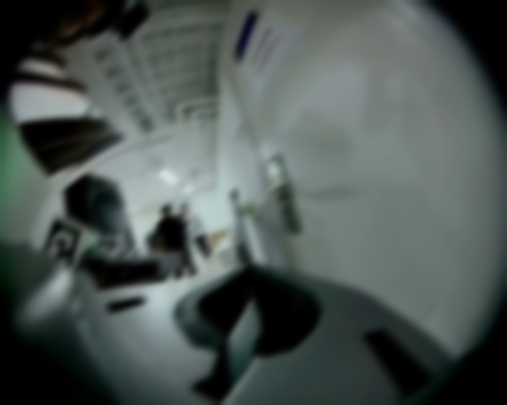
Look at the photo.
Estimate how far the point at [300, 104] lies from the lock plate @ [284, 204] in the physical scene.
Approximately 35.4cm.
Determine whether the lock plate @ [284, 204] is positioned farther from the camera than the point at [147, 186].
No.
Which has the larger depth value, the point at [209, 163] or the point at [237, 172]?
The point at [209, 163].
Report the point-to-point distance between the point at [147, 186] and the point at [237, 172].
Approximately 408.5cm.
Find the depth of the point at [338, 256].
Approximately 29.2cm.
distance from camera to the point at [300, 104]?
Approximately 25.9cm.
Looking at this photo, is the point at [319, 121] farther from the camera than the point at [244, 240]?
No.
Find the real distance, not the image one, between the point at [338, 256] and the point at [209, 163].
Approximately 319.2cm.
